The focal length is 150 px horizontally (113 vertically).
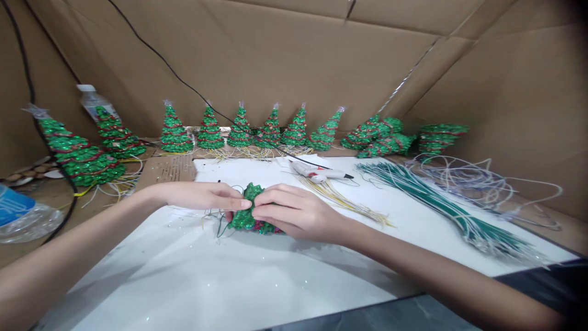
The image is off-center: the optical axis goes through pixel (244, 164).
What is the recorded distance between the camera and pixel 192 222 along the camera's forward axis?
0.27m

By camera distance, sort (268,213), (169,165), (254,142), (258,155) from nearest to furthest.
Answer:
(268,213) → (169,165) → (258,155) → (254,142)

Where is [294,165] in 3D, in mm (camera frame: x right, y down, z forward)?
(144, 4, 420)

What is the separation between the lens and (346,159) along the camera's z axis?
50.7 centimetres

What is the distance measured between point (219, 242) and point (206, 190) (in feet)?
0.44

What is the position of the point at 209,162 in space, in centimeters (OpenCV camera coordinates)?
(-10.9, -0.8, 44.0)

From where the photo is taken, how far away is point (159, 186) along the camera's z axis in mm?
172

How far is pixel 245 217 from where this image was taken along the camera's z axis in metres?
0.20

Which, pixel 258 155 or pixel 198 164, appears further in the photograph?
pixel 258 155

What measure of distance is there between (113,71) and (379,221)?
802 mm

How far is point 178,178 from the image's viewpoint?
1.160ft

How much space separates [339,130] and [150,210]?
751 mm

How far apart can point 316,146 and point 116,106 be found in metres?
0.70

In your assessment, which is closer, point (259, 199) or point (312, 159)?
point (259, 199)

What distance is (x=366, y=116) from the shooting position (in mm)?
620

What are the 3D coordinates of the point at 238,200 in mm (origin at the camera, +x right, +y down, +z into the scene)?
(-9, 62, 192)

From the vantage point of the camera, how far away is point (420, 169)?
46.4 centimetres

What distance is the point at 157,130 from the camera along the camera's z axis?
0.54m

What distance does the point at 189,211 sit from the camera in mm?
284

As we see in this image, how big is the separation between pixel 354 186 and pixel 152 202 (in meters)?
0.45

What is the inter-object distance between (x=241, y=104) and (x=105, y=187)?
45.5 centimetres

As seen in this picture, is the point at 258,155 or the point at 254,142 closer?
the point at 258,155

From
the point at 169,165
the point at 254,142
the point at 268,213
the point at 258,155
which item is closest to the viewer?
the point at 268,213
